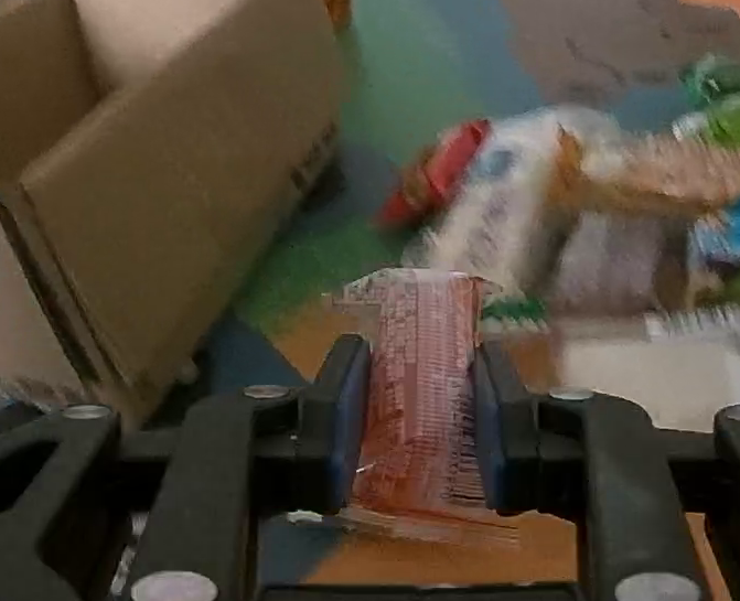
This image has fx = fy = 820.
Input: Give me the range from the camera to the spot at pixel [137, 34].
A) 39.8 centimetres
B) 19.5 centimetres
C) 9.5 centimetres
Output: A
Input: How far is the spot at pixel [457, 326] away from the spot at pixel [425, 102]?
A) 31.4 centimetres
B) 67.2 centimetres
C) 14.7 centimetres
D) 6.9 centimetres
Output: A
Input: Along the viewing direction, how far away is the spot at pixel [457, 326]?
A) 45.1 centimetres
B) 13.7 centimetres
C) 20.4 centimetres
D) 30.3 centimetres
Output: B
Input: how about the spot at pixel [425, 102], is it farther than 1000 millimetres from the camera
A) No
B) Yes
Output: A
